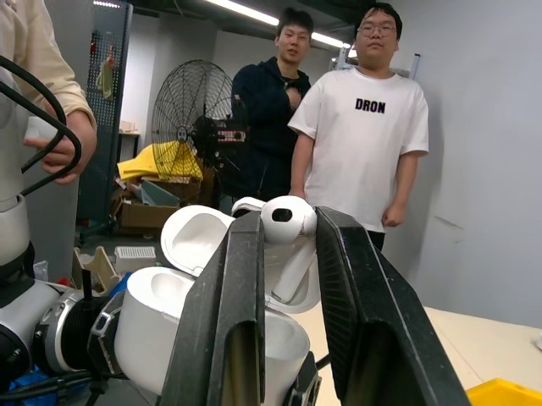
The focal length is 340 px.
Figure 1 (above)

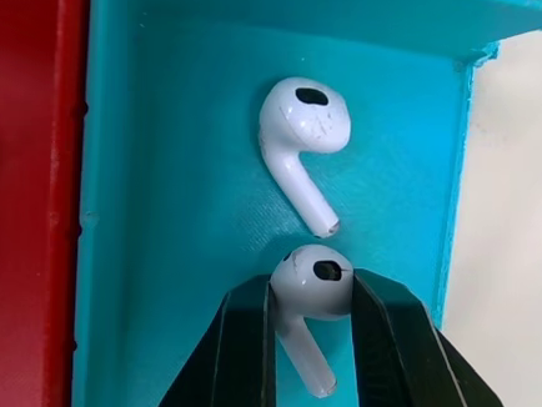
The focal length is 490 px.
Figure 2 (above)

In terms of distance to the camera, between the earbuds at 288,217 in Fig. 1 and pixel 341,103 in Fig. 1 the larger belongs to pixel 341,103 in Fig. 1.
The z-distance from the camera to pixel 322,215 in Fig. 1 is 9 cm.
